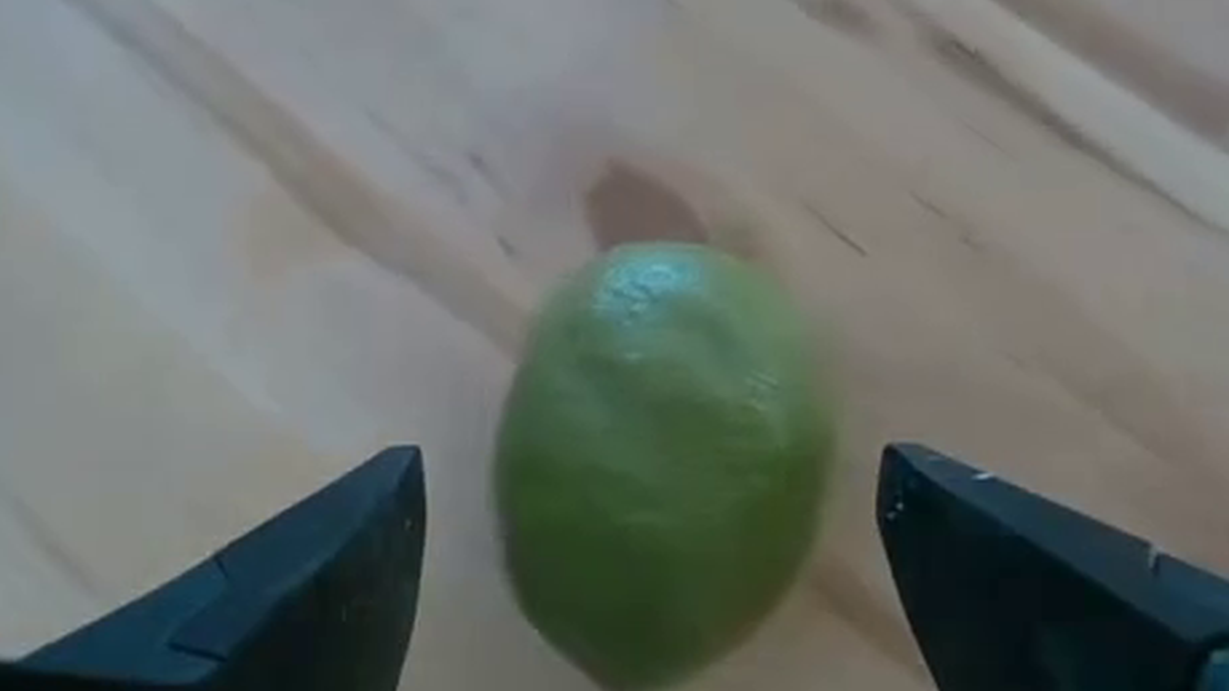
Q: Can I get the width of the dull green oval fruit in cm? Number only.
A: 4.5
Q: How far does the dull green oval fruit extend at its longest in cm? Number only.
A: 6.3
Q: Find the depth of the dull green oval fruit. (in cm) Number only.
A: 11.3
